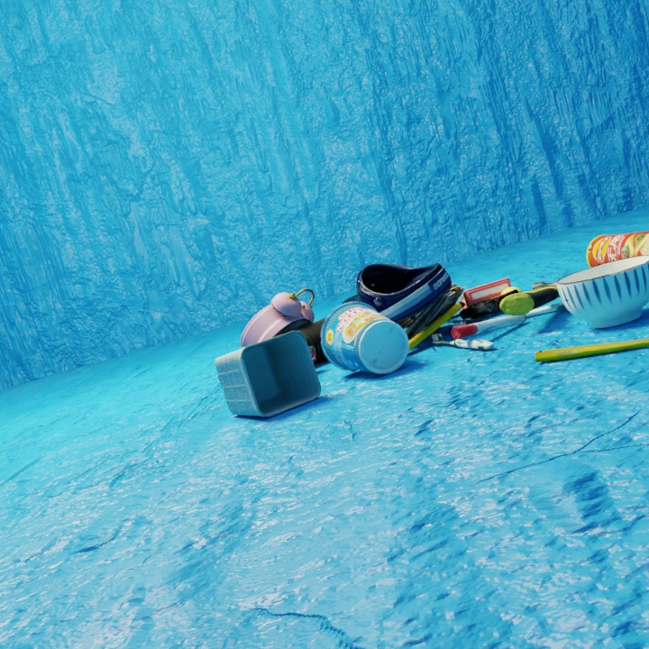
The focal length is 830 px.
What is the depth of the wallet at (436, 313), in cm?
131.3
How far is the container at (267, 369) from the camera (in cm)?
104.9
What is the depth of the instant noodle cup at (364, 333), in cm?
110.5
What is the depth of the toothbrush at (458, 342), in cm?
111.1
